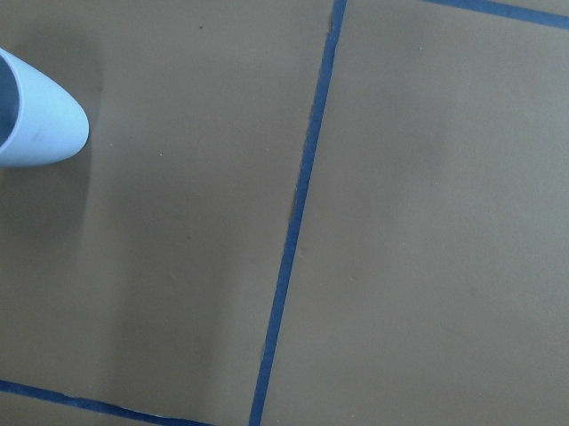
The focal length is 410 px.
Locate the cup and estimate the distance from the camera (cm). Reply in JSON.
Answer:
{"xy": [36, 115], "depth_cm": 26.1}

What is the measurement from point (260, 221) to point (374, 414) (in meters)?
0.194

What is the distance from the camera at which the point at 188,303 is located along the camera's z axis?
35.4 cm

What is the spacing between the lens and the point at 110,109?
1.136 ft

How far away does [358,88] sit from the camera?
34.2cm

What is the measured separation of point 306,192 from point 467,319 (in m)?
0.176

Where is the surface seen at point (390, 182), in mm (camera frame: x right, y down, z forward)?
(88, -25, 346)

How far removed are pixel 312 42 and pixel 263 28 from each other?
0.138ft

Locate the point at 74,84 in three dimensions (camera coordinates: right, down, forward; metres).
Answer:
(-0.178, -0.107, 0.346)

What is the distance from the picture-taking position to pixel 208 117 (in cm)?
34.5

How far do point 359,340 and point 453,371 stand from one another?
0.280 feet

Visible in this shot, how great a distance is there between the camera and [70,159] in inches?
13.74

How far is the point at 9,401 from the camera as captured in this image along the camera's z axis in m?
0.360

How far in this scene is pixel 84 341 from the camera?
35.6 cm

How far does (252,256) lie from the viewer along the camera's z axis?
0.351 meters
